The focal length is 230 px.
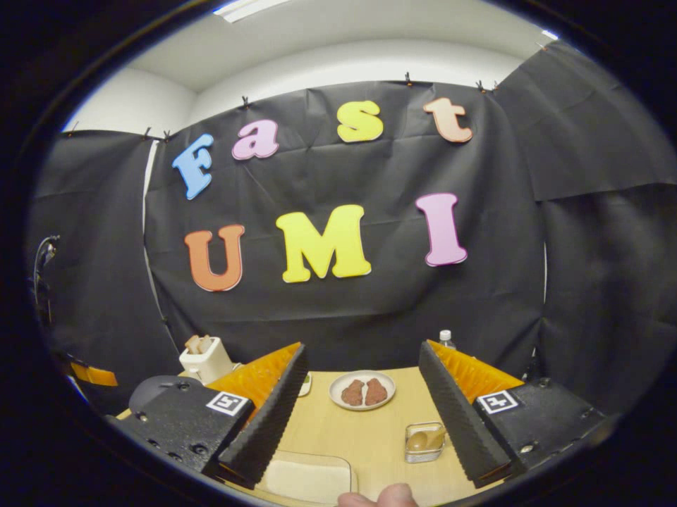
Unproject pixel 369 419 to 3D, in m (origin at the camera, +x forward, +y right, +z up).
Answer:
(0.435, 0.068, -0.494)

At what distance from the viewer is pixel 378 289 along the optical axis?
820 mm

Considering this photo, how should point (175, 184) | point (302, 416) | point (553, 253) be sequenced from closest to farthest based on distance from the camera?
point (302, 416), point (553, 253), point (175, 184)

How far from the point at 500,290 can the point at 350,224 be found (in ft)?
2.215

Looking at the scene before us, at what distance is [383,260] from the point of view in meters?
0.823

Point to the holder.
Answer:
(424, 441)

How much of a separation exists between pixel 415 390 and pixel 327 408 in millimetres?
267

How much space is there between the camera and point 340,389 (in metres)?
0.583

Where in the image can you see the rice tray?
[309, 480]

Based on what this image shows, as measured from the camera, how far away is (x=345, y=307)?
0.836m

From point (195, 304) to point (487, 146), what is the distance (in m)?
1.548

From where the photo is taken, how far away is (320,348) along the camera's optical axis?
846 mm

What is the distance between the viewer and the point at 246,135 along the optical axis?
0.862 m

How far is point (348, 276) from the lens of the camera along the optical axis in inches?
33.29

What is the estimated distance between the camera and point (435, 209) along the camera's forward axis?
790 mm

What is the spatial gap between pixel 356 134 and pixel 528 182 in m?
0.806

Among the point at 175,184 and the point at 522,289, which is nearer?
the point at 522,289

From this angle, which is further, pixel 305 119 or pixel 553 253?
pixel 305 119

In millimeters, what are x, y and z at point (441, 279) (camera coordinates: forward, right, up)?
(778, 382, -112)
